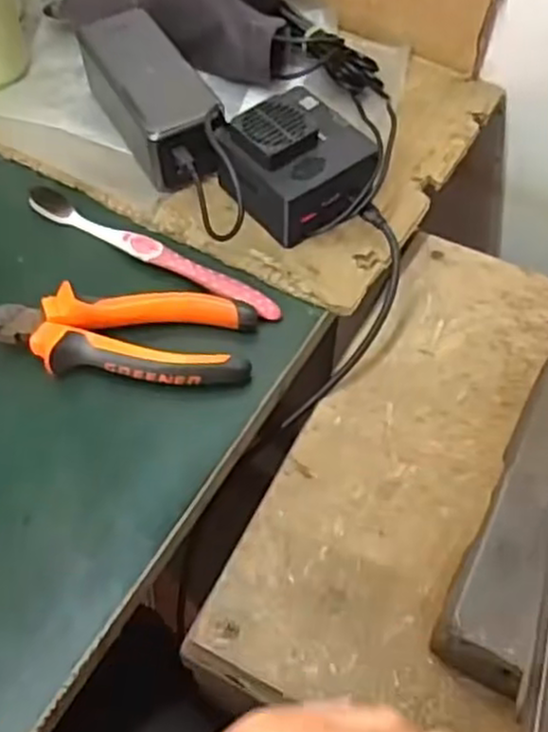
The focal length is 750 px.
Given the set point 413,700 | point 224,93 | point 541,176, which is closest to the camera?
point 413,700

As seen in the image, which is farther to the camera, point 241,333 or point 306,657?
point 241,333

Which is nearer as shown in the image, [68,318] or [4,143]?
[68,318]

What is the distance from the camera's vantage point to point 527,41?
0.515 metres

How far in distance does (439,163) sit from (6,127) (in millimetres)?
301

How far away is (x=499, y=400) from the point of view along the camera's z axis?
43.8cm

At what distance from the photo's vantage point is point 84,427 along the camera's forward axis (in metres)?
0.410

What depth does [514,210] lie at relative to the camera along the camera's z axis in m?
0.629

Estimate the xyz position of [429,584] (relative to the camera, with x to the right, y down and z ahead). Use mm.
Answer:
(78, 110, 379)

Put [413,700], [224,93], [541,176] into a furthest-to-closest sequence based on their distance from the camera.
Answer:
[541,176] > [224,93] > [413,700]

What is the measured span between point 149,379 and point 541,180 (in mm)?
368

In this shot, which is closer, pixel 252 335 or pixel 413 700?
pixel 413 700

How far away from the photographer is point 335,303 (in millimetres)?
440

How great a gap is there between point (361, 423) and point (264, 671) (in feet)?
0.470

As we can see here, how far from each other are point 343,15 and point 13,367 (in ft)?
1.189

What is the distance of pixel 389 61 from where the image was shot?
1.827 feet

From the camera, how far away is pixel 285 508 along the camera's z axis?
40.2 centimetres

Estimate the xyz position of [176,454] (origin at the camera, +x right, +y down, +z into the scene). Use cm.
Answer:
(-5.2, 4.7, 39.5)

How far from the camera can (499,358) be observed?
1.481 feet

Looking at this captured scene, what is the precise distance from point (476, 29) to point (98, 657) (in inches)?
18.19

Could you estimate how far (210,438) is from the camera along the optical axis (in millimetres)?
399

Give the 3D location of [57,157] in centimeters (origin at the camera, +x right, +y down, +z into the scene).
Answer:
(-14.8, -14.2, 50.2)
